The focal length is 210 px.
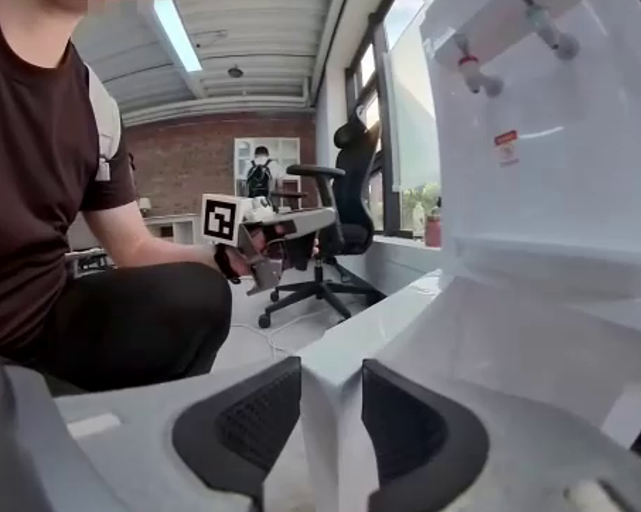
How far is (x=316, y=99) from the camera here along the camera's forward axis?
303.5 centimetres

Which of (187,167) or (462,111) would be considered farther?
(187,167)

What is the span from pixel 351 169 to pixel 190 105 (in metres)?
3.286

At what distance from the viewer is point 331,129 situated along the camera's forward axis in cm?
235.6

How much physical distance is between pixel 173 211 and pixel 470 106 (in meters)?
4.057

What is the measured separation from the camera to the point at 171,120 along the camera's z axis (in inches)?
116.87

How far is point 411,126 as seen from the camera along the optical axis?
1301 mm

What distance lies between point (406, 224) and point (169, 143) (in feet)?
13.012

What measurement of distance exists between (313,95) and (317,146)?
87.1 centimetres

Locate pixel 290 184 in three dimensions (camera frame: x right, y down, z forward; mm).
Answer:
(-475, -1124, 3272)

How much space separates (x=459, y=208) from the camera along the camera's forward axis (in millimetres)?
260

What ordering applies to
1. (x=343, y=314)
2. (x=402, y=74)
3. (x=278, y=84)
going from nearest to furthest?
(x=343, y=314) < (x=402, y=74) < (x=278, y=84)

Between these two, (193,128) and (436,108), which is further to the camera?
(193,128)

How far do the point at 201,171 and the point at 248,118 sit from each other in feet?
3.878

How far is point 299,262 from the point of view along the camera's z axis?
1.208 feet

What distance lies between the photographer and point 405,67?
1.213 meters

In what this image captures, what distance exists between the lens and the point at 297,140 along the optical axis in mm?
3145

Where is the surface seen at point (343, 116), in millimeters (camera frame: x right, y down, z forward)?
(260, -1716, 2348)

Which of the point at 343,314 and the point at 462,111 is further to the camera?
the point at 343,314

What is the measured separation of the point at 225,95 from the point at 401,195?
3.440 m

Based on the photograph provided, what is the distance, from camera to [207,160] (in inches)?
124.92

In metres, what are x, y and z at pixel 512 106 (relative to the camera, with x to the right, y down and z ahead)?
(0.224, -0.178, 0.165)

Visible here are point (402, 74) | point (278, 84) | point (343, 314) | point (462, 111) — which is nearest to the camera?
point (462, 111)
